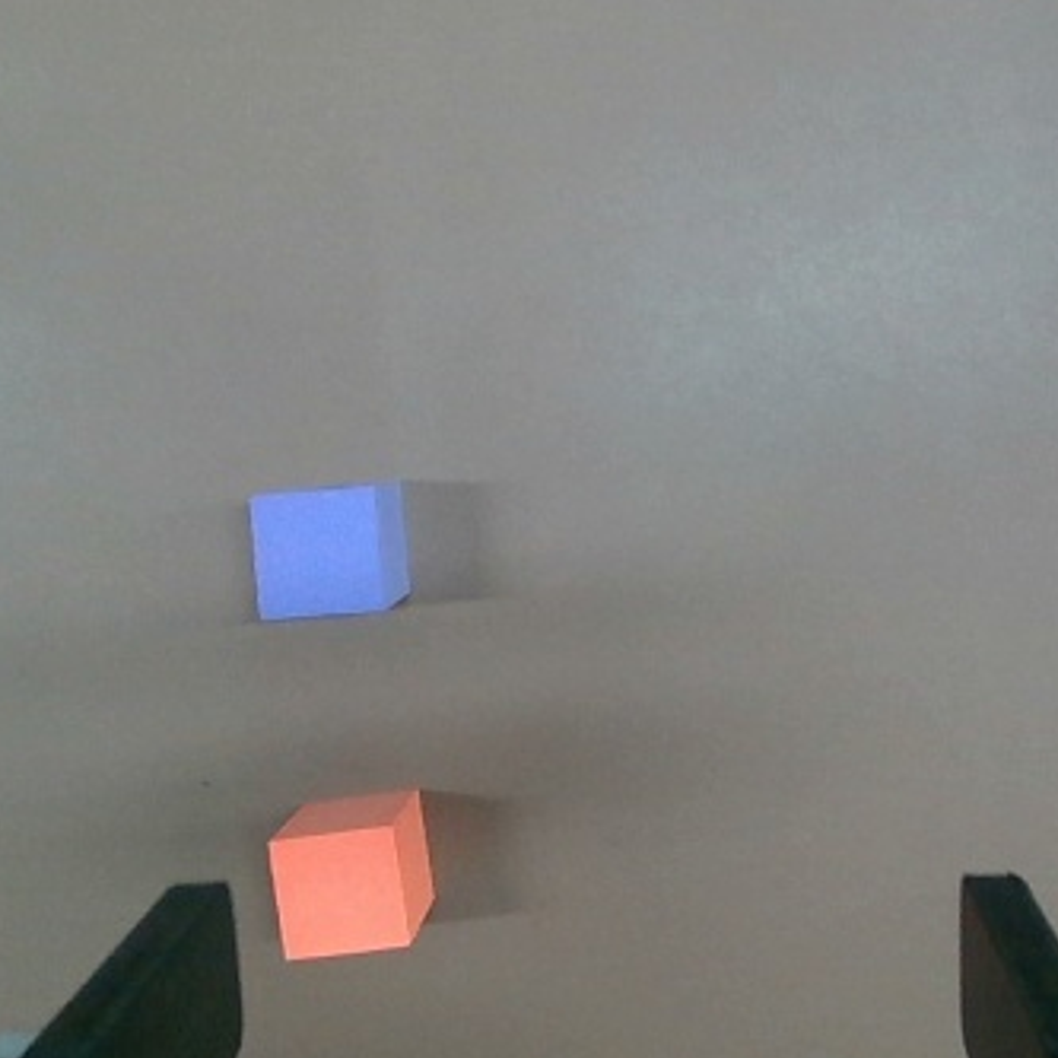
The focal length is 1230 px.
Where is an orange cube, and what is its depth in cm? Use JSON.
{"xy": [357, 875], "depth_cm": 59.2}
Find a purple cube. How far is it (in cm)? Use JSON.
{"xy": [332, 548], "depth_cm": 58.0}
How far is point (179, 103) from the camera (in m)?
0.629
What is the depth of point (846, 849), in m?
0.651
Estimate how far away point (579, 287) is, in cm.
63.5
